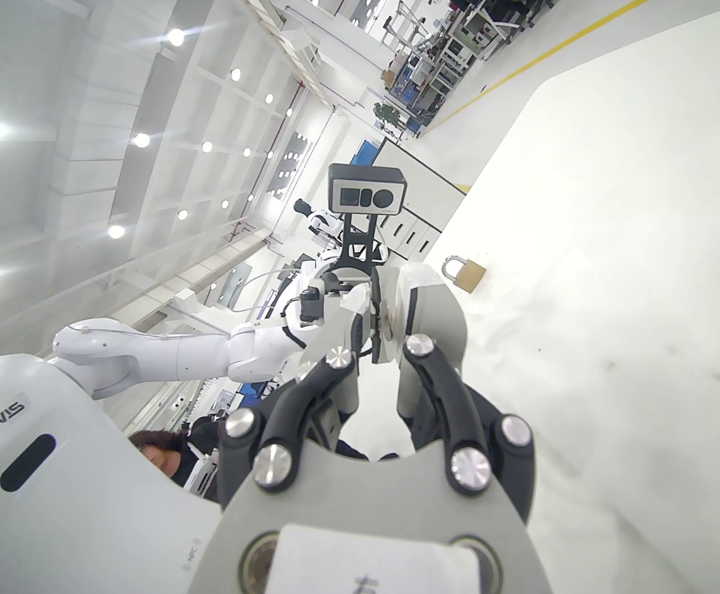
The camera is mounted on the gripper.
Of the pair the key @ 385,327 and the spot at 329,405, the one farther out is the key @ 385,327.
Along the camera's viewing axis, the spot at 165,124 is one hundred thirty-four inches out.
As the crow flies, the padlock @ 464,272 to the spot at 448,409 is fourteen inches.
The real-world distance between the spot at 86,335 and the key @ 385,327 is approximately twenty-one inches.
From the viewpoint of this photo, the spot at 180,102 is one hundred thirty-five inches away.
